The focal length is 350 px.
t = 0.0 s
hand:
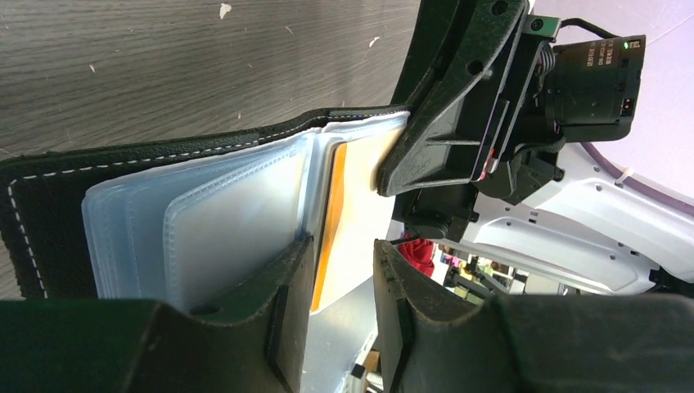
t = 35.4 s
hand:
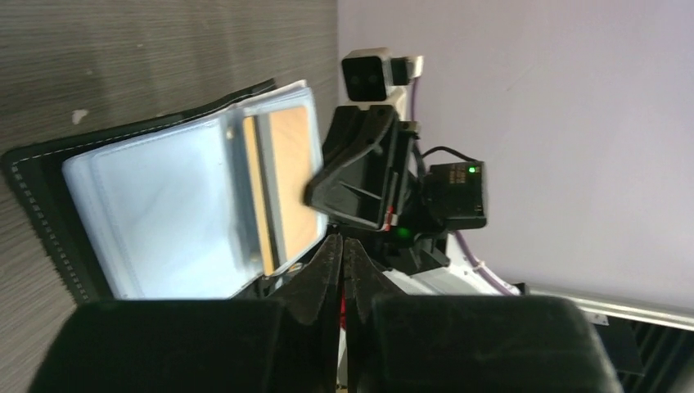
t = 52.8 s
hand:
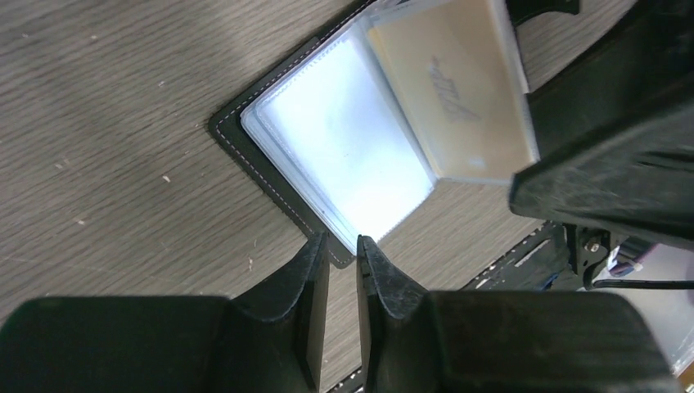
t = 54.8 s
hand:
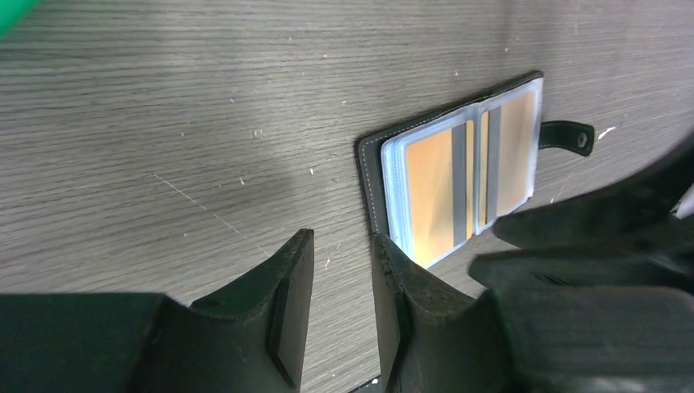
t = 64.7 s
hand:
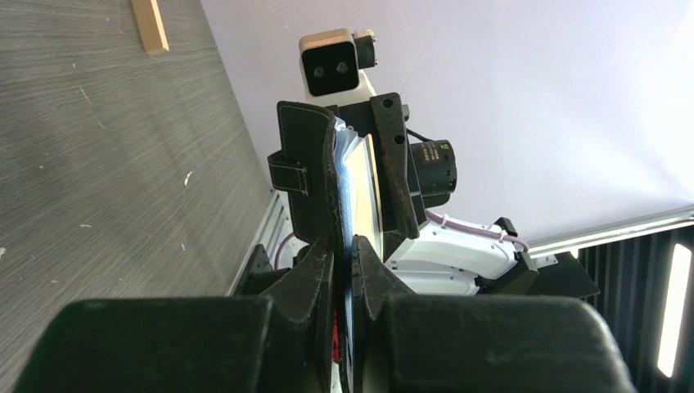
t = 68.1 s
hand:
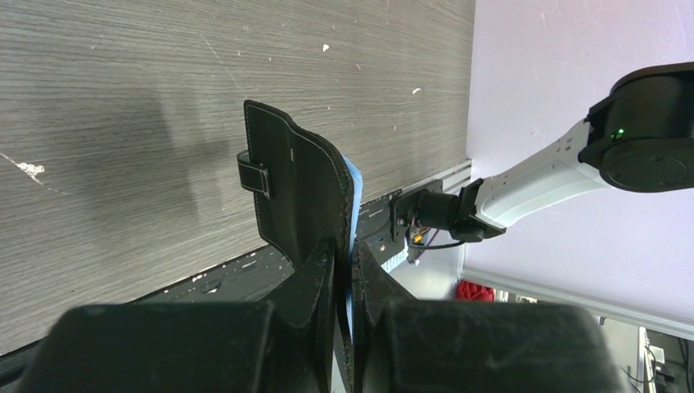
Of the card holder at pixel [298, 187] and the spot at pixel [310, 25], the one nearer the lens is the card holder at pixel [298, 187].
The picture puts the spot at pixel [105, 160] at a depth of 0.223 m.
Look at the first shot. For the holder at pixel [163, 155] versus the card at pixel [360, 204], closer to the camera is the holder.
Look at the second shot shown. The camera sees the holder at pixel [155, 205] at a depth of 0.139 m.
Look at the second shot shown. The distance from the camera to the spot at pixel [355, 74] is 0.313 m.
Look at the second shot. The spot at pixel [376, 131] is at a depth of 0.271 m.
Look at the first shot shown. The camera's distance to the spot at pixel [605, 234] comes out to 0.338 m.
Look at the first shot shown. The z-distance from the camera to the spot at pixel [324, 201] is 0.141 m.
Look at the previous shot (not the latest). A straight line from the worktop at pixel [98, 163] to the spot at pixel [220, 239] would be 0.206 m long.
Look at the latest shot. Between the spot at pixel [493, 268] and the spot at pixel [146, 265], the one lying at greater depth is the spot at pixel [493, 268].
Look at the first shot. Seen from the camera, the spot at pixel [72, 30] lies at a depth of 0.136 m.
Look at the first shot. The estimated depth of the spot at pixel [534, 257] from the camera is 0.413 m.
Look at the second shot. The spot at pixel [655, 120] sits 0.587 m from the camera.
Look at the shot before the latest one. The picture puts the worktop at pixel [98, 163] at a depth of 0.293 m.
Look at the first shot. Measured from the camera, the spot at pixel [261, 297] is 0.081 m away.
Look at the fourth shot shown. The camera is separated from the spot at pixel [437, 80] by 0.198 m.
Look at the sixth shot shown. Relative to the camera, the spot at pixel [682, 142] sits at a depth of 0.265 m.
